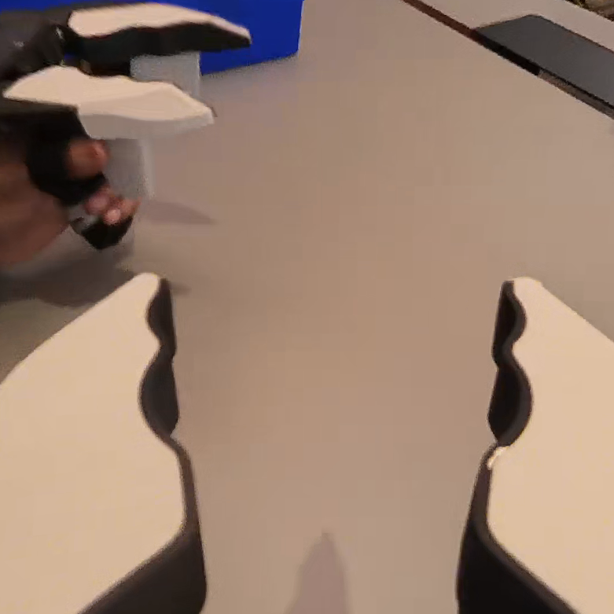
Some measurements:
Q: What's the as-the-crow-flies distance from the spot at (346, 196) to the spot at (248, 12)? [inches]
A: 8.8
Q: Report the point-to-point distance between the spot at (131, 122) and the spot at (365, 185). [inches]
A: 9.2
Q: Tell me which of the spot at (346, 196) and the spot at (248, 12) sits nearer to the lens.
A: spot at (346, 196)
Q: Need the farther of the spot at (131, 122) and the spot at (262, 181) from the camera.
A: spot at (262, 181)
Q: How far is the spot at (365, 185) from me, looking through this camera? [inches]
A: 18.8
